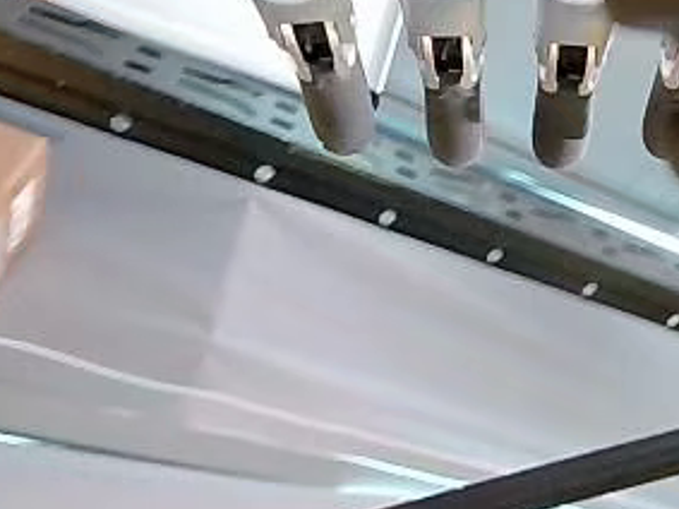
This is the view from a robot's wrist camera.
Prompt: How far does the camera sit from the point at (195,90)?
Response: The depth is 36.3 centimetres.

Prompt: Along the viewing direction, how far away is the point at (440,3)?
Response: Roughly 15.0 centimetres from the viewpoint.

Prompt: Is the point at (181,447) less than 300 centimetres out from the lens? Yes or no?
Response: yes

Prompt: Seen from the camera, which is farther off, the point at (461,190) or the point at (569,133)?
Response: The point at (461,190), I'd say.

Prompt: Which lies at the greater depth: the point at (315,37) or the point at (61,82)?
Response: The more distant is the point at (61,82).

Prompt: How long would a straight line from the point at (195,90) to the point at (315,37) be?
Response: About 22.4 centimetres, straight-line.

